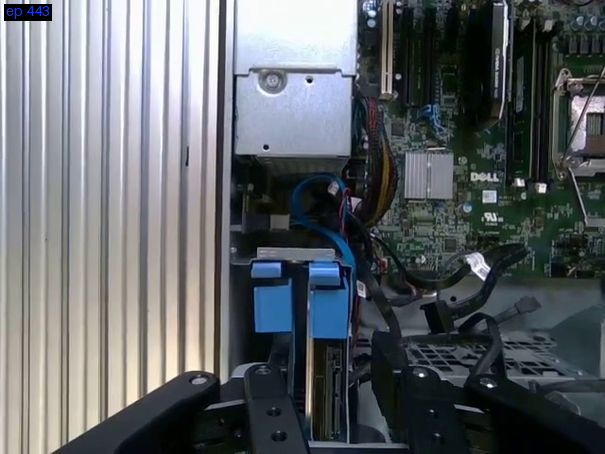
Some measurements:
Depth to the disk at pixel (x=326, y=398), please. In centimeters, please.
Roughly 20.8 centimetres.
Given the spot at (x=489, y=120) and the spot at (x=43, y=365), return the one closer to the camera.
The spot at (x=489, y=120).
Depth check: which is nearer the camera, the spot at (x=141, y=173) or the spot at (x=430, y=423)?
The spot at (x=430, y=423).
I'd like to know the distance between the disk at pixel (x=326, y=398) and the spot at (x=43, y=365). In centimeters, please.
Roughly 32.9 centimetres.
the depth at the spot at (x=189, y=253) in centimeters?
Roughly 37.5 centimetres.
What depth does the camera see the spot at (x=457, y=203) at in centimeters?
Roughly 34.4 centimetres.
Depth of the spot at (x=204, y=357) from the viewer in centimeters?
Roughly 37.7 centimetres.
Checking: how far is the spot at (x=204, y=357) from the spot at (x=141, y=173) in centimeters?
Roughly 19.5 centimetres.
